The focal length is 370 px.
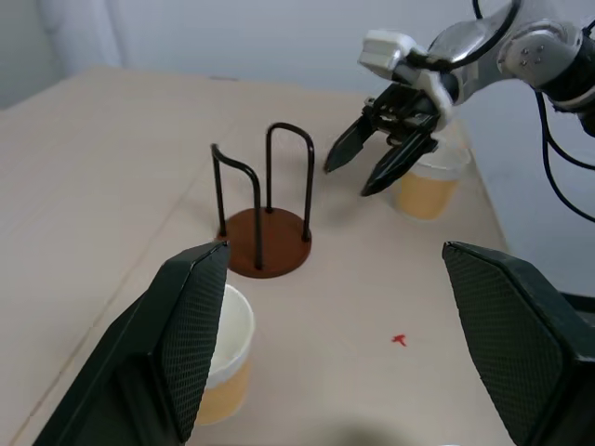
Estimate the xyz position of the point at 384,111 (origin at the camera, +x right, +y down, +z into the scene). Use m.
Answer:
(0.079, -0.103, 0.334)

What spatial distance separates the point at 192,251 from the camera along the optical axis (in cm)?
8.9

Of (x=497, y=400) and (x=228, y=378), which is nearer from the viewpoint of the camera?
(x=497, y=400)

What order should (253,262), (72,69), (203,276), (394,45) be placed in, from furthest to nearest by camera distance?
(72,69) > (253,262) > (394,45) > (203,276)

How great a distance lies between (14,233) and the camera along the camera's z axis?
1.323 ft

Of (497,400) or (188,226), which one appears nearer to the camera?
(497,400)

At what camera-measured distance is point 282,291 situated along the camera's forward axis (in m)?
0.356

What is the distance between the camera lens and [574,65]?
0.323m

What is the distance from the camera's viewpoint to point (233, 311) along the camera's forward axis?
0.247 m

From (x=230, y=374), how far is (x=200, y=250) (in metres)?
0.156

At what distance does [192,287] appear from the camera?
74 mm

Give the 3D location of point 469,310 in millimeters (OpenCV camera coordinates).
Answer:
(42, 21, 89)

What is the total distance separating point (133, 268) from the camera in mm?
372

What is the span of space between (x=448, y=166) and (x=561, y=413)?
38.1cm

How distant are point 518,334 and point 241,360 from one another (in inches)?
7.10

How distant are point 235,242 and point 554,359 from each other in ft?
1.150

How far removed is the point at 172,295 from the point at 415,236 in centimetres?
38.4

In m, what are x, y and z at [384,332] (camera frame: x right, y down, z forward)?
(0.077, 0.096, 0.325)

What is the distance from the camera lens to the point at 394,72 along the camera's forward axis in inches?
11.75

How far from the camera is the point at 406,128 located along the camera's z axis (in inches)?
12.88

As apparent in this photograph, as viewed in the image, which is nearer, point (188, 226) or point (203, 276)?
point (203, 276)

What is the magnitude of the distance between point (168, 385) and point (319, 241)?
34.7cm

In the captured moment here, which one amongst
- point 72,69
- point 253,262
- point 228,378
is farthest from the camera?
point 72,69
